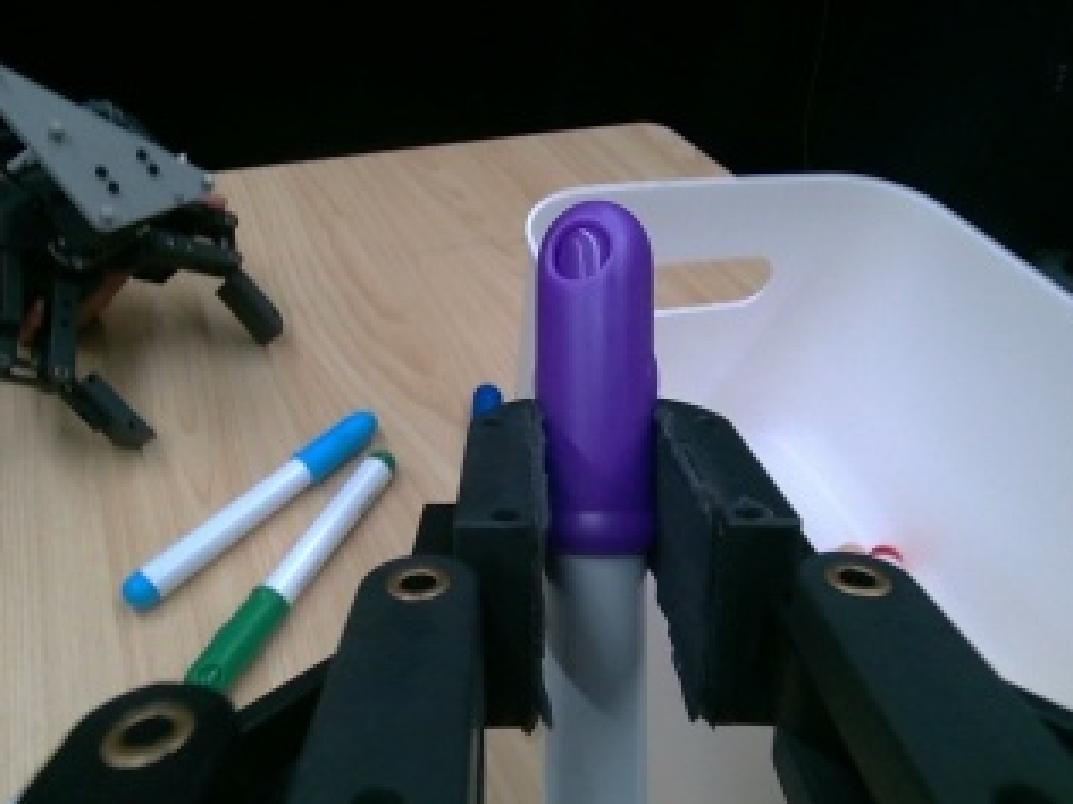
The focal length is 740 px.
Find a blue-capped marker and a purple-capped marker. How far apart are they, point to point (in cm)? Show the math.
Blue-capped marker: pixel (154, 580), depth ≈ 29.0 cm
Purple-capped marker: pixel (597, 379), depth ≈ 9.8 cm
Gap across the image ≈ 17.3 cm
Depth gap = 29.0 - 9.8 = 19.2 cm
Distance = √(gap across the image² + depth gap²) = √(17.3² + 19.2²) = 25.8 cm
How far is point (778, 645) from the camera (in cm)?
7.5
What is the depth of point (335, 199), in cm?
54.4
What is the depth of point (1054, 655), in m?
0.285
